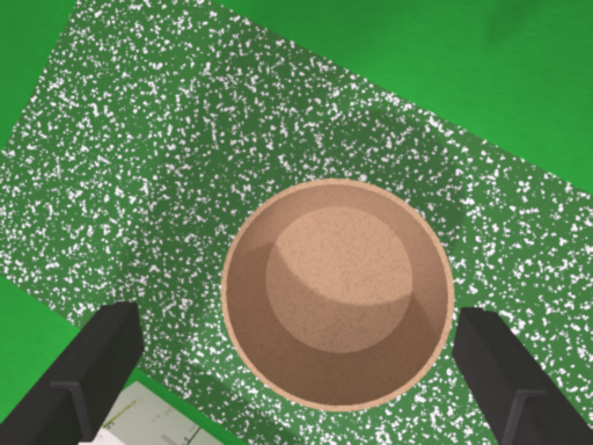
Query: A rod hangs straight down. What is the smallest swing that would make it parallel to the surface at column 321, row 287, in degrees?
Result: 90
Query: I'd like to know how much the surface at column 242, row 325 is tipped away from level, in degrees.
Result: 85
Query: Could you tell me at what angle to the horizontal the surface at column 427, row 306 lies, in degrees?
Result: 80
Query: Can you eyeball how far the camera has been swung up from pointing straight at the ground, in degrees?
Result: 9
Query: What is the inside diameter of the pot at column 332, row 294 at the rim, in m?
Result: 0.160
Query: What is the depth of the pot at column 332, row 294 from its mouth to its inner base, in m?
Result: 0.077
